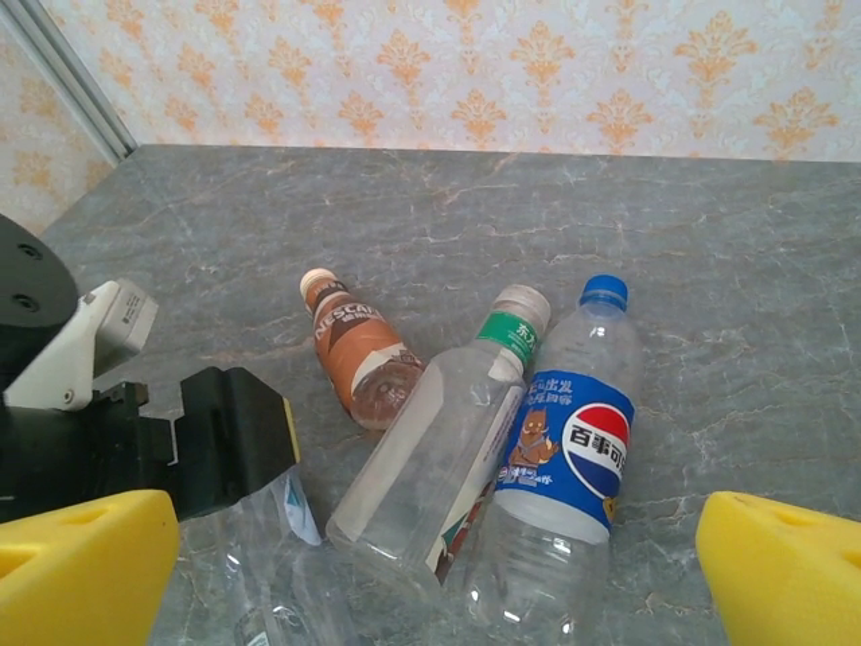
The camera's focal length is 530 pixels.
Without touching the camera, which way should the blue cap seen at [606, 290] be moved sideways so that it's centred horizontally in the frame? Left.
If the gripper's fingertips can go 220 mm, is the cream cap seen at [315, 276] close enough to reach in a straight line? No.
Determine whether a 100 mm forward translation of the gripper leaves the fingertips short of the point level with the blue cap seen at [606, 290]. Yes.
